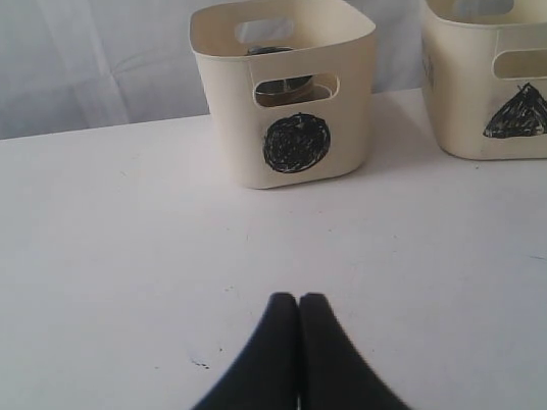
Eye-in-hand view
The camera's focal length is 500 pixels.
Input: Tell me how far it is between pixel column 365, row 169 and pixel column 128, row 41. Give it in centimetres. Round it.
Output: roughly 41 centimeters
Input: What depth does the camera see pixel column 128, row 41 at (centimetres)? Round it.
Output: roughly 73 centimeters
Input: Depth of pixel column 393, row 240 from the viewer (centimetres)? Round it.
Output: roughly 43 centimeters
Input: need distance pixel column 393, row 240 to pixel column 151, row 28
Give it in centimetres. Round it.
Output: roughly 49 centimeters
Input: Where along the depth axis is pixel column 339, row 153, counting from the camera (centimetres)? Round it.
Output: roughly 51 centimeters
